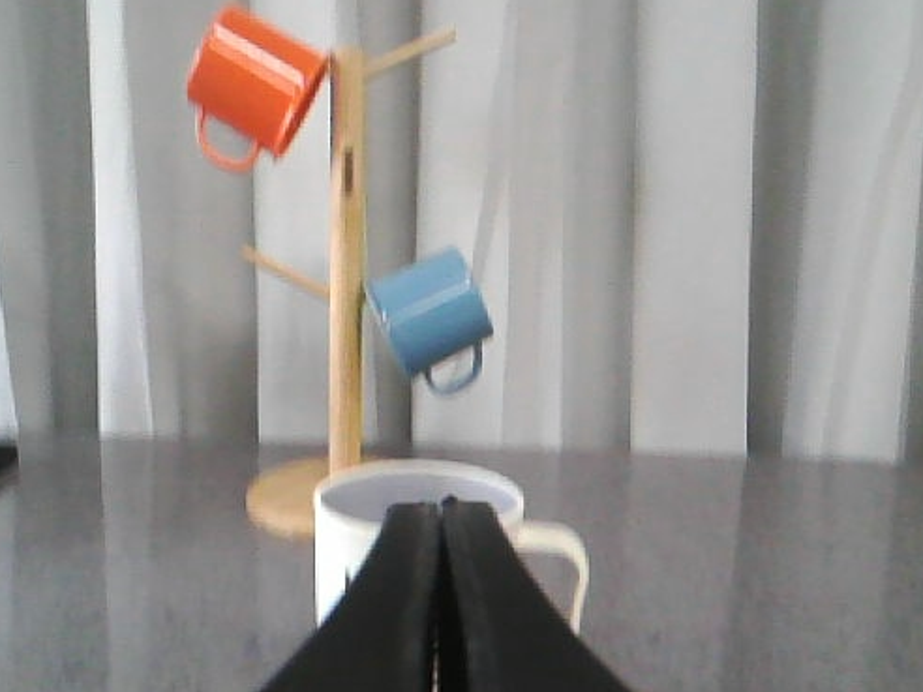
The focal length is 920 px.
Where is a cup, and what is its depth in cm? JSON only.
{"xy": [252, 75], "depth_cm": 56.5}
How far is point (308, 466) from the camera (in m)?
0.671
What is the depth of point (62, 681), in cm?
40.8
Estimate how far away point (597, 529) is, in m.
0.598
